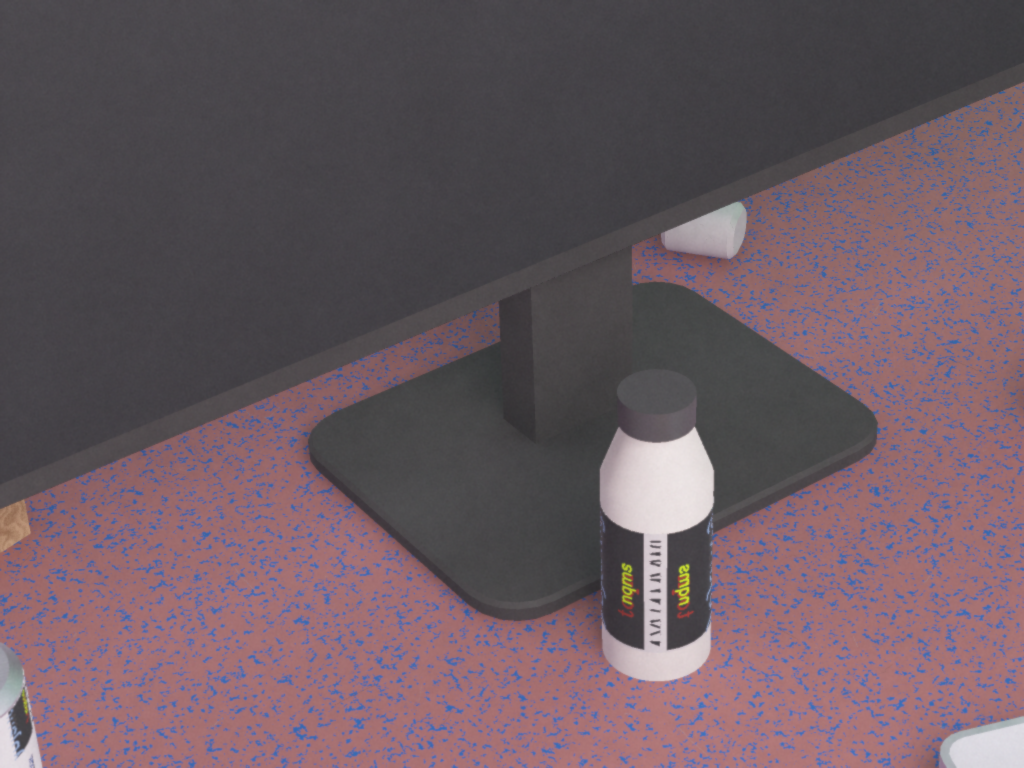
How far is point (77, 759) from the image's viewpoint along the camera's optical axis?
94.8 centimetres

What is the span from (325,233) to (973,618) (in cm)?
30.8

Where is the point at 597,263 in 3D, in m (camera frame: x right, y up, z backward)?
(0.037, 0.052, -1.061)

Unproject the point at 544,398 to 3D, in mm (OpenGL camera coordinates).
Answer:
(14, -6, -1080)

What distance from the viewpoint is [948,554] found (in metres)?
1.033

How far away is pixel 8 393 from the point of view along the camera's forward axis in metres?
0.892

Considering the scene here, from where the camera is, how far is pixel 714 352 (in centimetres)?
114.6

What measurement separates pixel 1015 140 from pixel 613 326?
1.133 feet

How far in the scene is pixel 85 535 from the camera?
1.063m

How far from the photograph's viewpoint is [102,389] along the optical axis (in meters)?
0.917

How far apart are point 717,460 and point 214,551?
0.735 ft

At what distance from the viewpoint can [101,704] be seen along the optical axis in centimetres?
97.3

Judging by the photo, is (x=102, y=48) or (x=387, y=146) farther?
(x=387, y=146)

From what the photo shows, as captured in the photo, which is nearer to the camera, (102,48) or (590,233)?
(102,48)

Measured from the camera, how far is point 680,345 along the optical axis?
1.152 m

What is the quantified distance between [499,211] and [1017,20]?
298 mm

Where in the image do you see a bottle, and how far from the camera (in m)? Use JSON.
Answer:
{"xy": [656, 531], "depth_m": 0.930}

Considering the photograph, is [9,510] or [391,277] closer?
[391,277]
